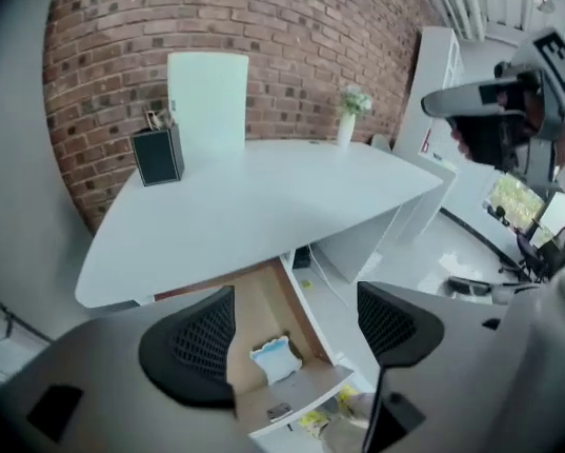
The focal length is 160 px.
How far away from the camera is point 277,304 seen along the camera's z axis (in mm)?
391

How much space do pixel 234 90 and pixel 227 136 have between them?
0.157 meters

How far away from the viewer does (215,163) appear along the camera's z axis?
15.84 inches

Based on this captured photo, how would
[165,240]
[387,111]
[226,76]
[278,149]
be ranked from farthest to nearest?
[387,111]
[278,149]
[226,76]
[165,240]

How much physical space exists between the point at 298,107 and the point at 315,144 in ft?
0.673

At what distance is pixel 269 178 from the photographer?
1.181 ft

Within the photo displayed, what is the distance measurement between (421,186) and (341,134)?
0.469 meters

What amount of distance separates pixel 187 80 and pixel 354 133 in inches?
39.05

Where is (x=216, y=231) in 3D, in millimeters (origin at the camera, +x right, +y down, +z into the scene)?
(-95, 8, 221)

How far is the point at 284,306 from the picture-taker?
384mm

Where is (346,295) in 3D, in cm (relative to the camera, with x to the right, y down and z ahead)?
(37.9, 42.1, 88.4)

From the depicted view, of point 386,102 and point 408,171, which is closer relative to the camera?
point 408,171

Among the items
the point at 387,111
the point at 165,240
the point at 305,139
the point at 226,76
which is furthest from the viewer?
the point at 387,111

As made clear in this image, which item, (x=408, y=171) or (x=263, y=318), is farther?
(x=408, y=171)

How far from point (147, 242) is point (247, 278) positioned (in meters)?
0.268

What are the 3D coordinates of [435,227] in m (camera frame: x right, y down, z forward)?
(1.913, 0.051, 1.522)

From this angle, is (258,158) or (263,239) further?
(258,158)

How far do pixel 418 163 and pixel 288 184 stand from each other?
53.84 inches

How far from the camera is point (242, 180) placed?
1.115 ft

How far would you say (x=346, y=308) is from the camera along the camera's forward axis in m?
0.829

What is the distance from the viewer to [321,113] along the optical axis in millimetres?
714

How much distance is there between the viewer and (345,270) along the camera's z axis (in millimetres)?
957

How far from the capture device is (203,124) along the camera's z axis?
424mm
